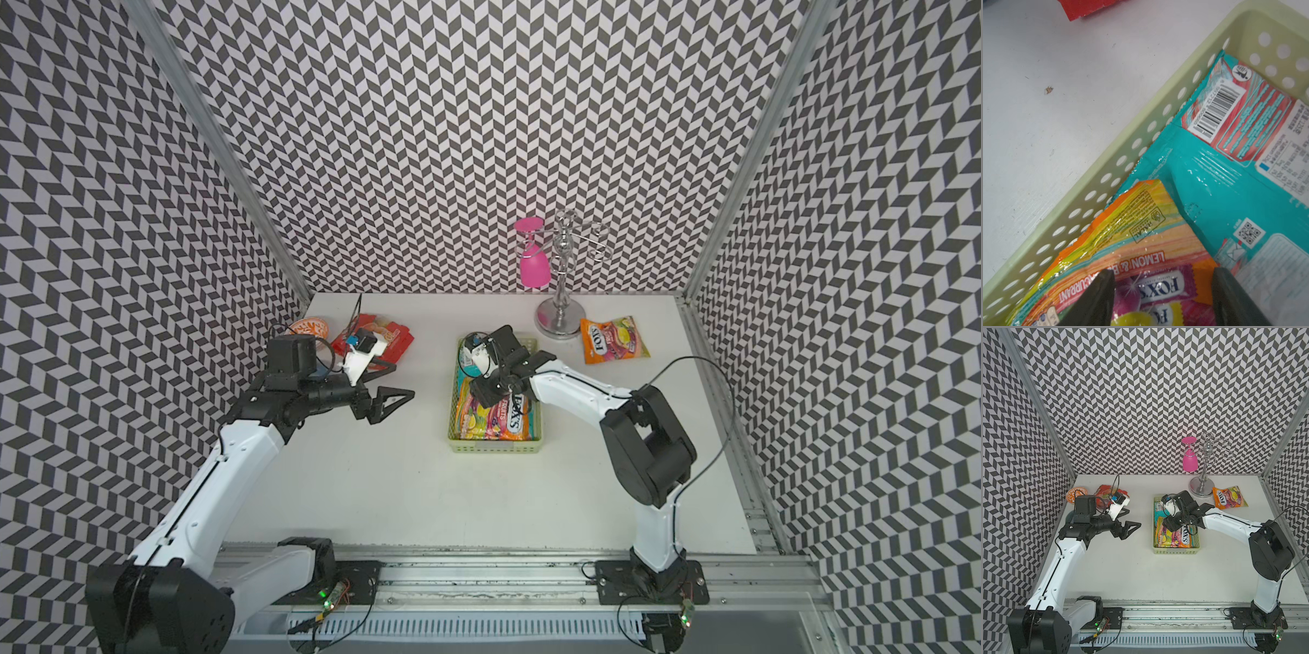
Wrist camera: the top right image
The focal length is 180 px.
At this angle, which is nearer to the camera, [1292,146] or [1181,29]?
[1292,146]

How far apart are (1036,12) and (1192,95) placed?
0.874 feet

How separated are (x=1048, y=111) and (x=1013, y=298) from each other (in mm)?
176

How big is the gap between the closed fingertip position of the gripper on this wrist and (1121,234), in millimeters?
28

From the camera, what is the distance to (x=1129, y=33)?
22.5cm

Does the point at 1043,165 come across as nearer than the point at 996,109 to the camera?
Yes

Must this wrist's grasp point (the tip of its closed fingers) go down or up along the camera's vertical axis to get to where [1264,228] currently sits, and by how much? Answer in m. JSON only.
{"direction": "up", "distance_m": 0.018}

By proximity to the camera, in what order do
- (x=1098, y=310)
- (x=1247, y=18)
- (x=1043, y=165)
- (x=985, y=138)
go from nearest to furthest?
(x=1098, y=310) < (x=1247, y=18) < (x=1043, y=165) < (x=985, y=138)

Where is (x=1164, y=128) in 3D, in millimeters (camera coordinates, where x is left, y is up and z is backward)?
(-14, 23, -136)

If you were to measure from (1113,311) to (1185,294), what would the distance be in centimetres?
3.8

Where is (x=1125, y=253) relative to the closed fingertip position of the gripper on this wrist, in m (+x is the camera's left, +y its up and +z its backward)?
(0.019, 0.009, -0.003)

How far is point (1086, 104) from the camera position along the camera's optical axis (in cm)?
21.5

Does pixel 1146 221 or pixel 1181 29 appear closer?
pixel 1146 221

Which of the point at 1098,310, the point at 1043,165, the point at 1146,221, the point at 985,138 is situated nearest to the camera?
the point at 1098,310

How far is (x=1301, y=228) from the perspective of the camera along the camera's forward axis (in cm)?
10.1

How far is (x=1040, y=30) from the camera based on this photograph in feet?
0.83

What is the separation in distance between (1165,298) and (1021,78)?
28.1 centimetres

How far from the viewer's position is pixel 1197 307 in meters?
0.09

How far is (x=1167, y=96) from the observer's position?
12.0 centimetres

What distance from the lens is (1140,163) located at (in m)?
0.14

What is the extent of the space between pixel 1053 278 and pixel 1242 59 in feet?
0.62

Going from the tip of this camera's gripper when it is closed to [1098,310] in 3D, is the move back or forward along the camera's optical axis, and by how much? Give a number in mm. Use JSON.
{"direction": "back", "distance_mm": 23}

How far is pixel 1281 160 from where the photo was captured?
111 mm

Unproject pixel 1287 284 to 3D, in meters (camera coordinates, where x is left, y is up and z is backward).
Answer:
(-0.079, -0.064, -0.097)

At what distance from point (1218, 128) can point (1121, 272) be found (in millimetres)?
102

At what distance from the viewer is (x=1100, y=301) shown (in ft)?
0.23

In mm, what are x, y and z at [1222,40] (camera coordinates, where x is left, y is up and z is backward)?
(-52, 77, -124)
